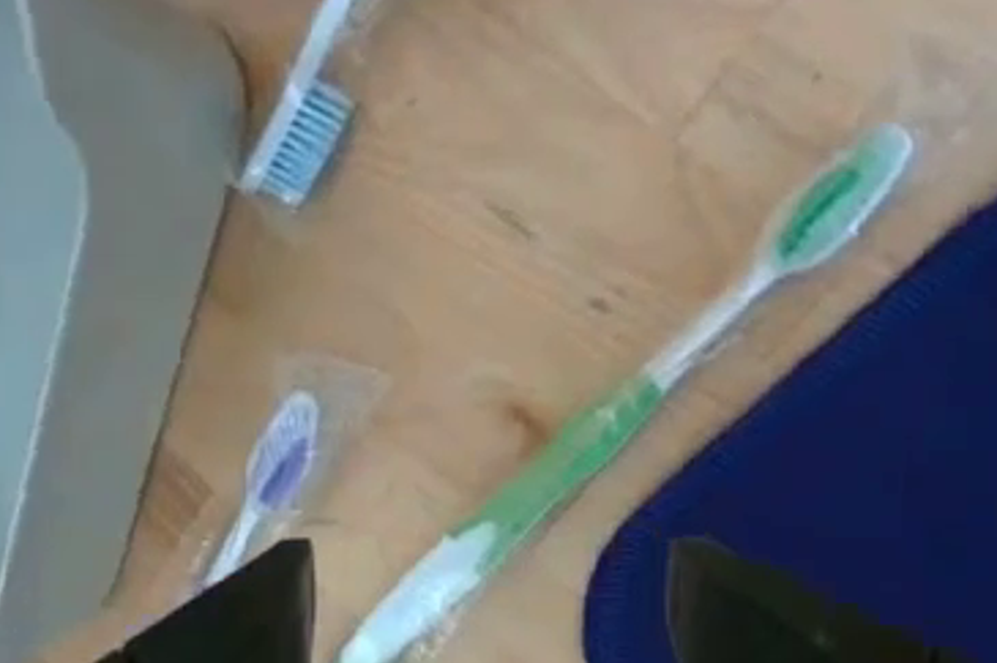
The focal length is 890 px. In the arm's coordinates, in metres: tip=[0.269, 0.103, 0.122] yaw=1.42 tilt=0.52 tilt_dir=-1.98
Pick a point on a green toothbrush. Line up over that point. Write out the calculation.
Green toothbrush: at (618, 432)
Going straight down, the gripper lands at: (680, 410)
Gap right in the picture ≈ -0.012 m
Gap up in the picture ≈ -0.005 m
Picture right, in the arm's axes = (cos(yaw), sin(yaw)) = (cos(1.42), sin(1.42)) = (0.150, 0.989)
Picture up, in the arm's axes = (-sin(yaw), cos(yaw)) = (-0.989, 0.150)
Move = gap right × picture right + gap up × picture up = -0.012 × (0.150, 0.989) + (-0.005) × (-0.989, 0.150) = (0.003, -0.013) m
Goal = tip + move = (0.269, 0.103) + (0.003, -0.013) = (0.272, 0.090) m
Distance to move = √(0.003² + (-0.013)²) = 0.013 m
Already lined up (within 0.02 m)? 0.013 < 0.02, so yes
